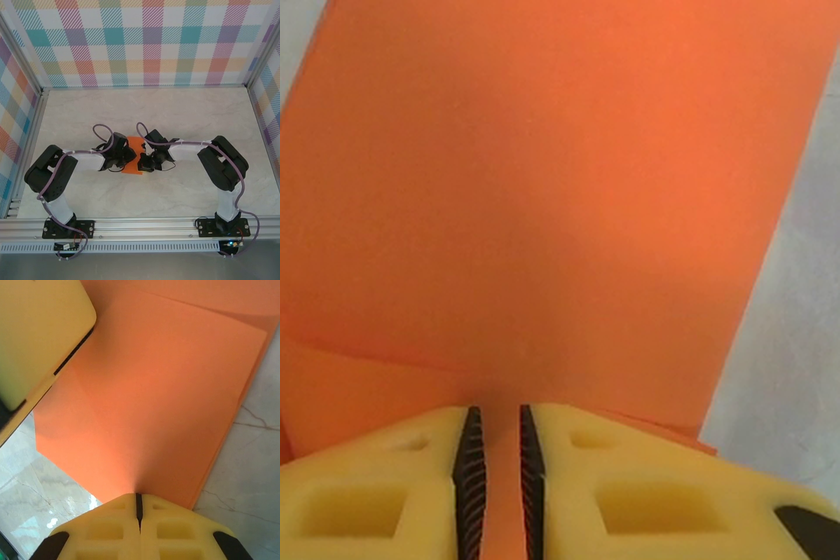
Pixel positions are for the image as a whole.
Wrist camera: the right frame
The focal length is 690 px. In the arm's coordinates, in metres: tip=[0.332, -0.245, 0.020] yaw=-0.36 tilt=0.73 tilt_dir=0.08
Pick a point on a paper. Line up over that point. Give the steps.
Paper: at (555, 108)
Where the gripper would land: (484, 430)
Gap right in the picture ≈ 0.012 m
Gap up in the picture ≈ 0.044 m
Picture right, in the arm's axes = (cos(yaw), sin(yaw)) = (cos(-0.36), sin(-0.36)) = (0.936, -0.352)
Picture up, in the arm's axes = (-sin(yaw), cos(yaw)) = (0.352, 0.936)
Move = gap right * picture right + gap up * picture up = 0.012 * (0.936, -0.352) + 0.044 * (0.352, 0.936) = (0.027, 0.037) m
Goal = tip + move = (0.332, -0.245) + (0.027, 0.037) = (0.359, -0.208) m
Distance to move = sqrt(0.027^2 + 0.037^2) = 0.046 m
Lined up to begin with (within 0.02 m)? 0.046 >= 0.02, so no
